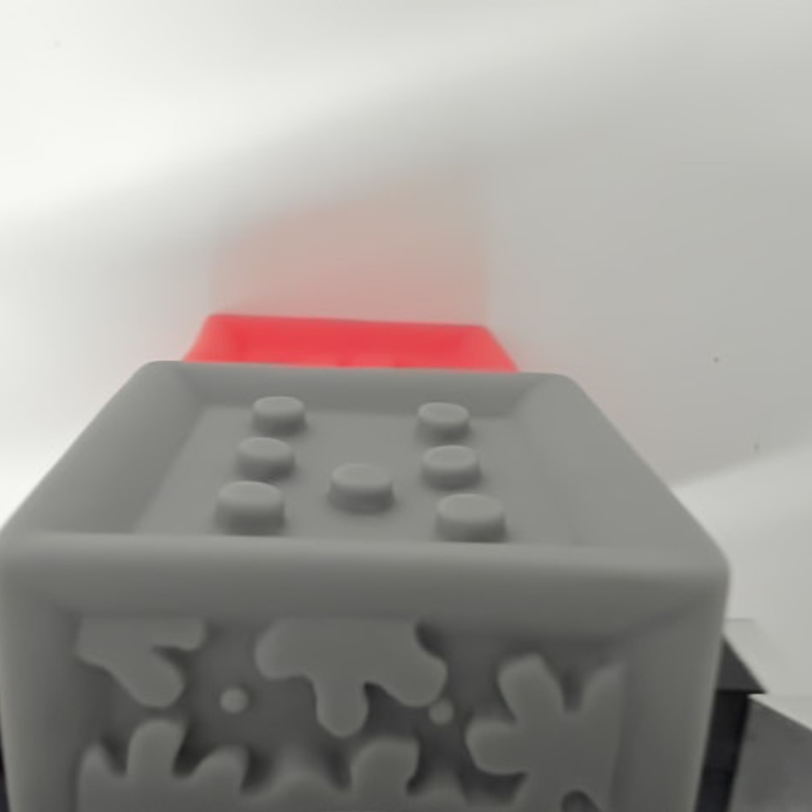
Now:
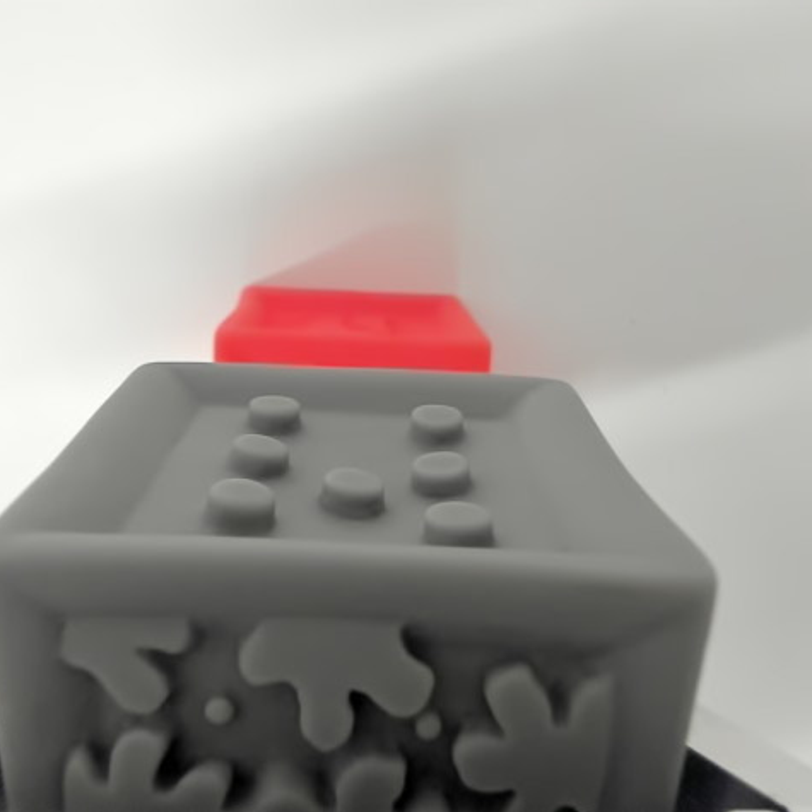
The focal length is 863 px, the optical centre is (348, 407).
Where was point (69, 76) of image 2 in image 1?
out of view
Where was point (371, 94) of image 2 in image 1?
[379, 65]
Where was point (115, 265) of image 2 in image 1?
[46, 289]
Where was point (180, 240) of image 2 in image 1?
[129, 256]
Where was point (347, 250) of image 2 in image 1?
[347, 269]
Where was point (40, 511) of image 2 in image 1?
on the gripper
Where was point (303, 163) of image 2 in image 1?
[289, 155]
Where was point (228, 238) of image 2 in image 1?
[192, 253]
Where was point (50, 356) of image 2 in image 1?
out of view
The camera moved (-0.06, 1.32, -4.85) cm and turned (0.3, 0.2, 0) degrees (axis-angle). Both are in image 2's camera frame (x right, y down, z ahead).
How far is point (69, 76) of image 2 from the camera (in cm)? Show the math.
Same point in image 1: out of view, so can't triangulate
Estimated depth ≈ 20.0 cm
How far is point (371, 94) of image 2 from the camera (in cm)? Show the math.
Same point in image 1: (379, 65)
Lens distortion: small
Without the rotation = (379, 65) rotated by (-0.3, -0.2, 0) degrees = (376, 70)
Shift in y = 70 - 94 = -24 px
Pixels from centre = 70 - 407 = -337 px
Depth = (focal length · move down - pixels from centre · move ahead) / shift = (863 · 1.32 - (-337) · (-4.85)) / (-24) = (1139.16 - 1634.45) / (-24) = -495.29 / (-24) = 20.6 cm
